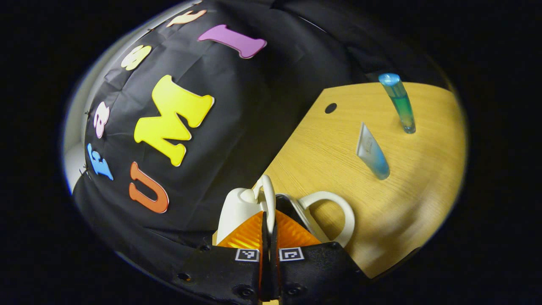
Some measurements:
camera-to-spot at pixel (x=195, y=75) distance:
344 mm
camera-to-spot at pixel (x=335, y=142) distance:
323 mm
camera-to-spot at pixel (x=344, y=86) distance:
404 mm
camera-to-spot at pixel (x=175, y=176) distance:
445 mm
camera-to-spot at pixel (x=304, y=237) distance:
83 mm
